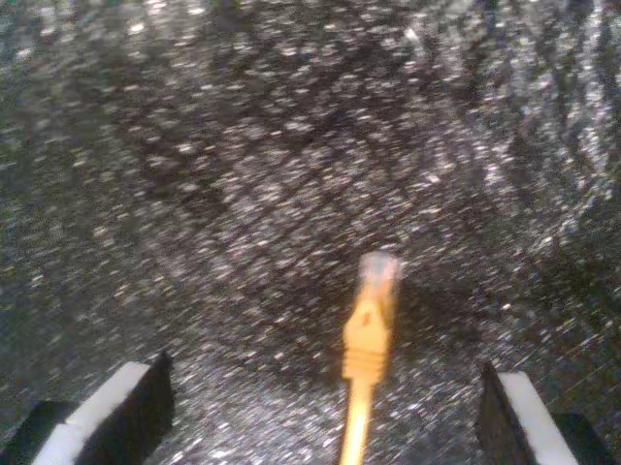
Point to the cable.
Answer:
(368, 339)

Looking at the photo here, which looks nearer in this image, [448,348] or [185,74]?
[185,74]

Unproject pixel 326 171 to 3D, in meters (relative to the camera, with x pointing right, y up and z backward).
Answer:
(0.003, 0.017, -0.176)

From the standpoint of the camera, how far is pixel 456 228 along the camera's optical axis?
0.181 meters

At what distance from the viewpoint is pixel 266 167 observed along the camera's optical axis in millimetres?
175

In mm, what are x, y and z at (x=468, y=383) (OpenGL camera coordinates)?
(49, -50, -193)

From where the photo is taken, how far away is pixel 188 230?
0.588 feet

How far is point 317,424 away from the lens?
0.638 feet

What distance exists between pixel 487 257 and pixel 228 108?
0.297ft

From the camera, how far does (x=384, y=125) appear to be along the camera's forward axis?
173 millimetres

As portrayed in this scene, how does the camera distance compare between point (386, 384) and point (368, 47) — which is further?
point (386, 384)

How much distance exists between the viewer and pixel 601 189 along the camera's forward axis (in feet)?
0.589

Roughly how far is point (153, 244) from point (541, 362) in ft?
0.423

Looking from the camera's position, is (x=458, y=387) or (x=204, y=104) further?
(x=458, y=387)

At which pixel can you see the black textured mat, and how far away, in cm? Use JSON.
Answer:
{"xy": [244, 194], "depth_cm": 17.7}

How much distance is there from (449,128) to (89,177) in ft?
0.350

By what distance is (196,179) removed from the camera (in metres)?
0.176

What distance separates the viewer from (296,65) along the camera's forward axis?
168 millimetres

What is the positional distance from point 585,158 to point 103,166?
5.61 inches
